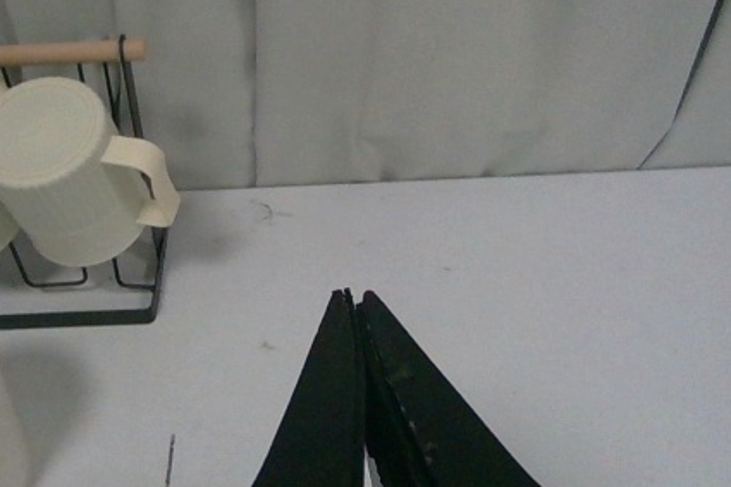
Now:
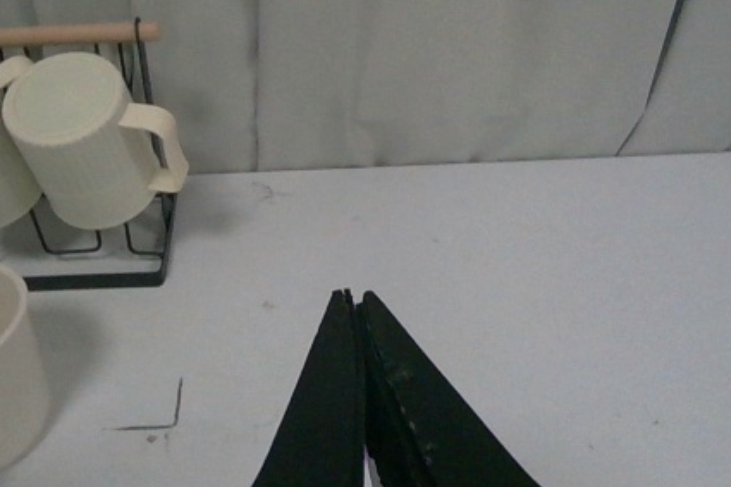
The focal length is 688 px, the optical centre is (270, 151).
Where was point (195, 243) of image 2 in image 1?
[189, 272]
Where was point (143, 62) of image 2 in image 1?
[129, 82]
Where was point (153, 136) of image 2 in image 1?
[139, 172]
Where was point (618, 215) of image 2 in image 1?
[643, 239]
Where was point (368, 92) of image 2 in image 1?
[375, 106]
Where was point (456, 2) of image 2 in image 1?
[472, 11]
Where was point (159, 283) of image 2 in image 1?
[149, 319]
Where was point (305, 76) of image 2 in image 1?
[307, 90]
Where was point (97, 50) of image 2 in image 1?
[79, 71]
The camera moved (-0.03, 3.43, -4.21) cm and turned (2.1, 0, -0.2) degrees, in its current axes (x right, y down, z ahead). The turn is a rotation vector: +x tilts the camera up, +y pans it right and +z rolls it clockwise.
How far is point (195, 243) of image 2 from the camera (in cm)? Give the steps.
In image 1: (189, 272)
Lens distortion: small
With the camera's turn undone = (189, 272) rotated by (-2.1, 0, 0.2) degrees = (188, 298)
Disparity in y = 298 - 243 = 55 px
Pixels from centre = 298 - 151 = 147 px
Depth = (focal length × move down - pixels from centre × move ahead) / disparity = (688 × 3.43 - 147 × (-4.21)) / 55 = (2359.84 - (-618.87)) / 55 = 2978.71 / 55 = 54.2 cm
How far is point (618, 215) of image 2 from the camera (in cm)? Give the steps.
In image 1: (643, 239)
Lens distortion: small
With the camera's turn undone = (643, 239) rotated by (-2.1, 0, 0.2) degrees = (645, 266)
Disparity in y = 266 - 215 = 51 px
Pixels from centre = 266 - 151 = 115 px
Depth = (focal length × move down - pixels from centre × move ahead) / disparity = (688 × 3.43 - 115 × (-4.21)) / 51 = (2359.84 - (-484.15)) / 51 = 2843.99 / 51 = 55.8 cm
